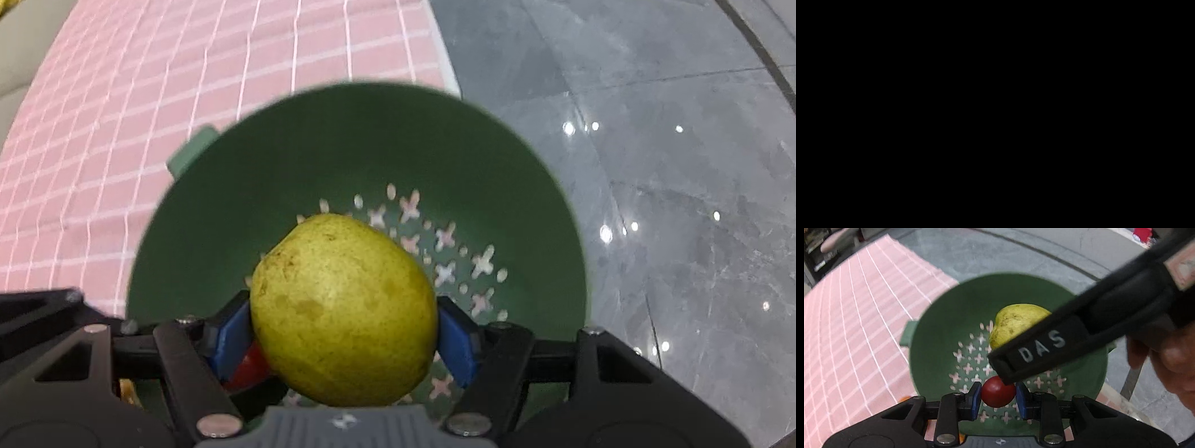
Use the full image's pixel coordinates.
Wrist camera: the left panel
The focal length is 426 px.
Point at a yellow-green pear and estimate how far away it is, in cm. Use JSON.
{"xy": [344, 311], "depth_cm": 10.5}
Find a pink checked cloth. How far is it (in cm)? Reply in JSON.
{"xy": [215, 18], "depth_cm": 41.8}
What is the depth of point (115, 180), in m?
0.342
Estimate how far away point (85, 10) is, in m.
0.594
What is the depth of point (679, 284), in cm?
51.1
